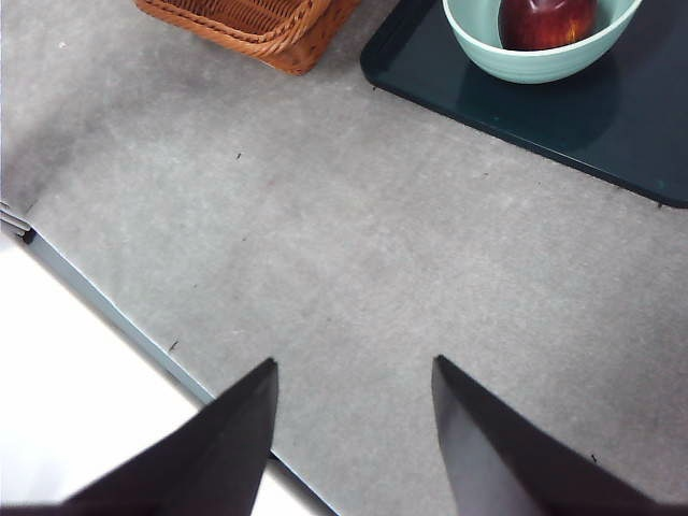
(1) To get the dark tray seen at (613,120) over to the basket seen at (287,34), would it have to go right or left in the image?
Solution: left
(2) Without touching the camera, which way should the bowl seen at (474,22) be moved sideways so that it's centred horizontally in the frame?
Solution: left
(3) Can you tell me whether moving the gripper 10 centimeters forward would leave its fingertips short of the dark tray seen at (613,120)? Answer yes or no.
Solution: yes
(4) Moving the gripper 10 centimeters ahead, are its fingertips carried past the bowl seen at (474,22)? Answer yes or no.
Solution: no
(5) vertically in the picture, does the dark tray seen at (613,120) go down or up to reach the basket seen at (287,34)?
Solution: up
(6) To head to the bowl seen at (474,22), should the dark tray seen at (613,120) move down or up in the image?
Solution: up
